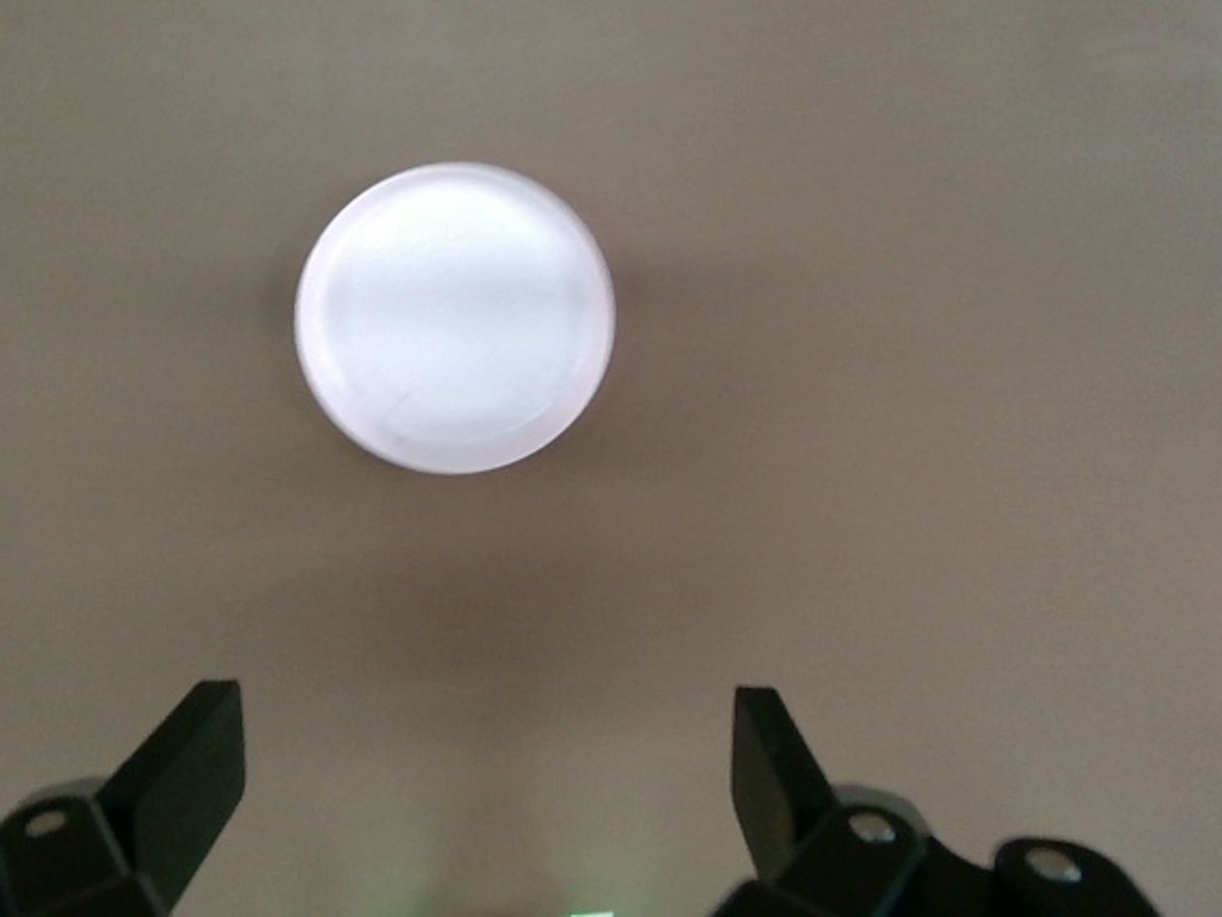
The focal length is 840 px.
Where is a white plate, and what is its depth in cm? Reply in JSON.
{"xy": [455, 290], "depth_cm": 50.5}
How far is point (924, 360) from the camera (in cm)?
55.2
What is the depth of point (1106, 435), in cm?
58.2
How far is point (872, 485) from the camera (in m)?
0.573
